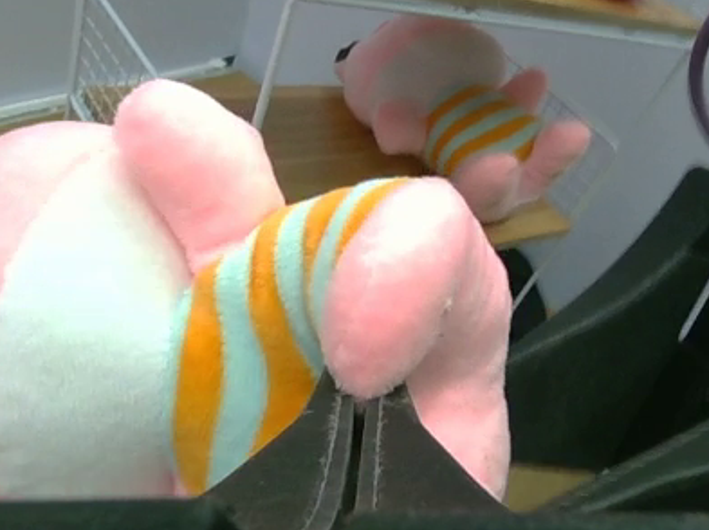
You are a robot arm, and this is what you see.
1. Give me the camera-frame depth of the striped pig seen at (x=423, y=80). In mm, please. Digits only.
462
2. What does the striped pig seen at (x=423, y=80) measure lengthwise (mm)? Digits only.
160
